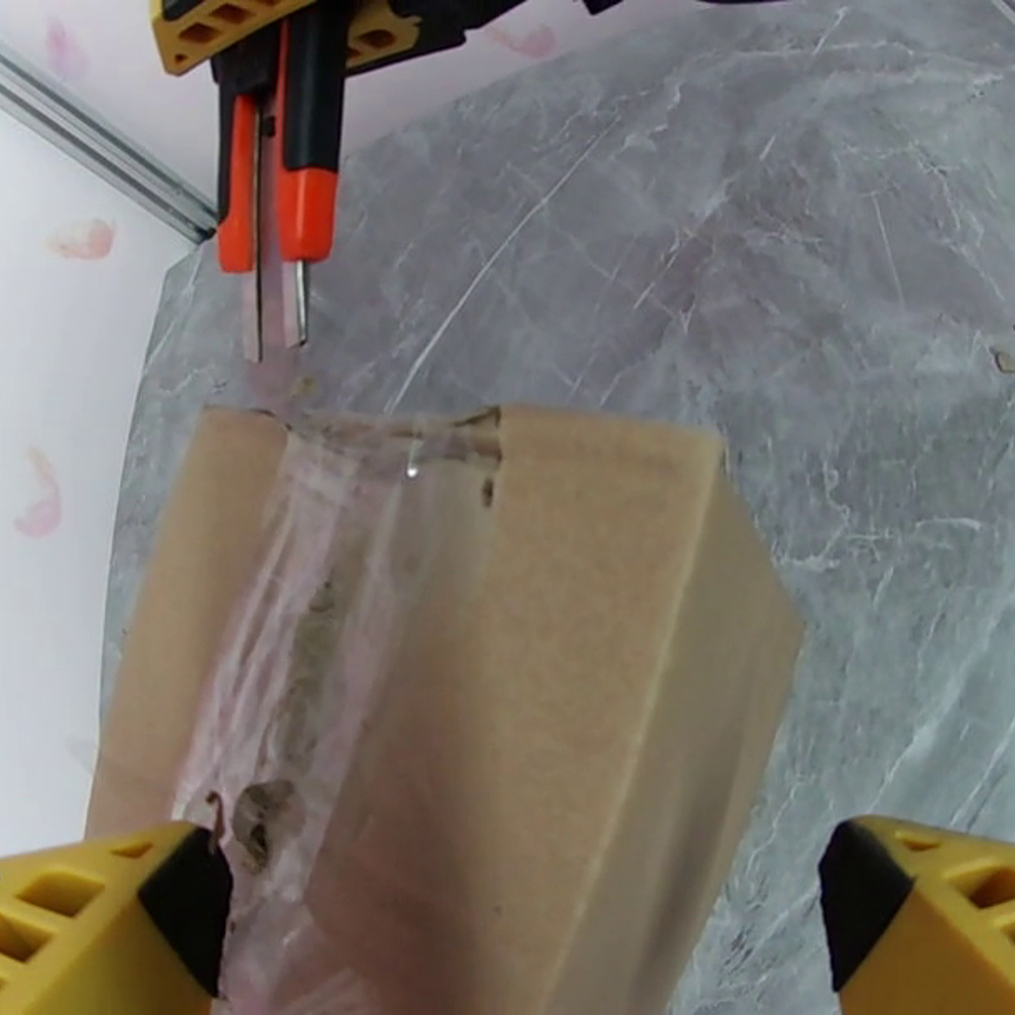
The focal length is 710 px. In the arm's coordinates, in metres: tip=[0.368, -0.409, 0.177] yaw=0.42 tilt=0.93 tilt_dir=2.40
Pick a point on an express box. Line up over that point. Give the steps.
Express box: pixel (546, 668)
Where the gripper would land: (561, 863)
Offset right in the picture: about -0.002 m
Offset up in the picture: about 0.029 m
Picture right, in the arm's axes = (cos(yaw), sin(yaw)) = (cos(0.42), sin(0.42)) = (0.913, 0.408)
Picture up, in the arm's axes = (-sin(yaw), cos(yaw)) = (-0.408, 0.913)
Move = offset right * picture right + offset up * picture up = -0.002 * (0.913, 0.408) + 0.029 * (-0.408, 0.913) = (-0.014, 0.026) m
New position = tip + move = (0.368, -0.409) + (-0.014, 0.026) = (0.354, -0.383) m
Distance to move = sqrt((-0.014)^2 + 0.026^2) = 0.030 m
Lined up before moving (within 0.02 m)? 0.030 >= 0.02, so no
